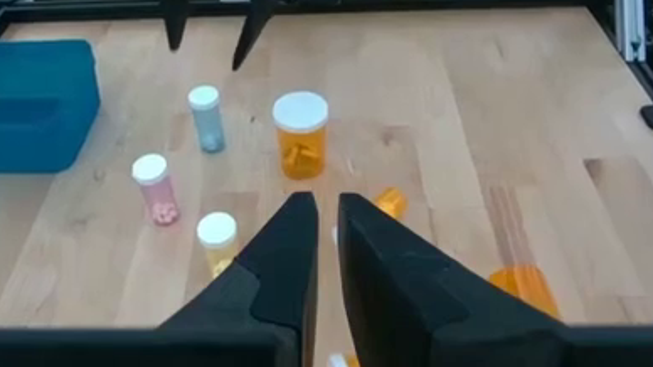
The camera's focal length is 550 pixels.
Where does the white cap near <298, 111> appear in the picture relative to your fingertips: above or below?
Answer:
above
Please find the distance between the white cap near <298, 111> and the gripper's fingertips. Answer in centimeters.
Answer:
33.5 centimeters
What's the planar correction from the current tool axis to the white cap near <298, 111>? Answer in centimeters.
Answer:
0.5 centimeters right, 8.6 centimeters down
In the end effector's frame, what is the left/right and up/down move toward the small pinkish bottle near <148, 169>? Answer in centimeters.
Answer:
10.9 centimeters left, 11.7 centimeters down
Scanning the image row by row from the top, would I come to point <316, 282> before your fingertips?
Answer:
no
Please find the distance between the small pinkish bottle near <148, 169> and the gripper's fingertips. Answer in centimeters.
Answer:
32.2 centimeters
